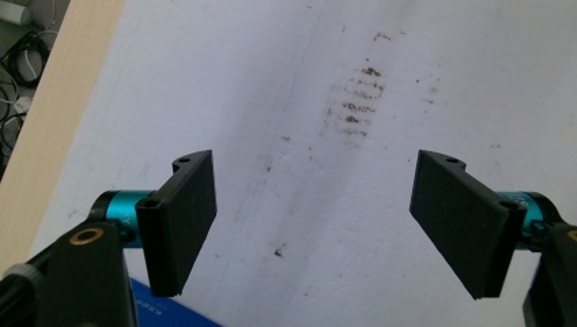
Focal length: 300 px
> Need depth of the white sheet @ (286, 82) from the camera. [centimetres] Number only.
27.1
> The spot at pixel (364, 210) and the spot at pixel (64, 224): which is further from the camera?
spot at pixel (64, 224)
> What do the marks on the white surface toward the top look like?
They are dark brown, broken smudges stacked in short, roughly parallel streaks.
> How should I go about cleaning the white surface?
Wipe it gently with a soft cloth.
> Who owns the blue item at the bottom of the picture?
Can't tell from the photo.
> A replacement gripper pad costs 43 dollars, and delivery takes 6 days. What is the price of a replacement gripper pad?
43 dollars
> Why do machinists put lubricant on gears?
Lubricant reduces friction and wear between the gear teeth as they turn.
